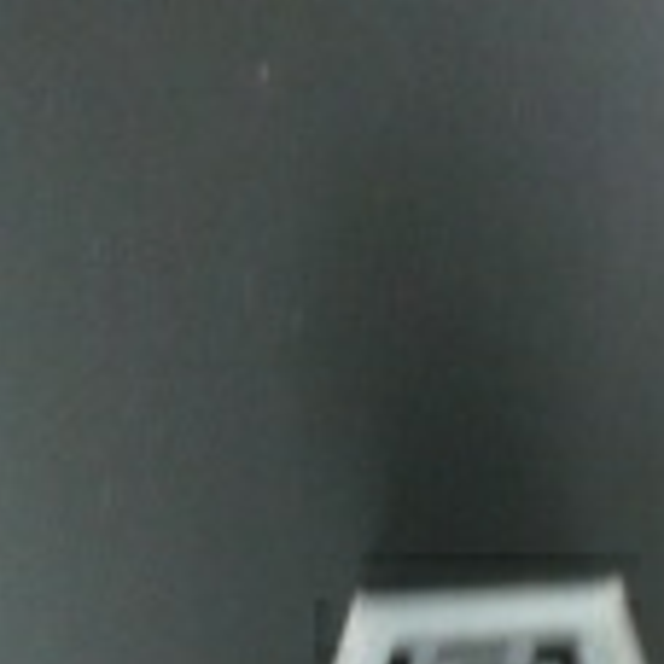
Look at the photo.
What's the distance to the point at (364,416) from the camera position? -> Looks like 4.1 inches.
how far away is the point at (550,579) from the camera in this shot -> Close to 4.0 inches.
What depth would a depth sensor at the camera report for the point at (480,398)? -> Roughly 4.1 inches.
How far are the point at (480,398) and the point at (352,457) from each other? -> The distance is about 0.6 inches.
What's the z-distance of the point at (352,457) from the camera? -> 4.2 inches or so.
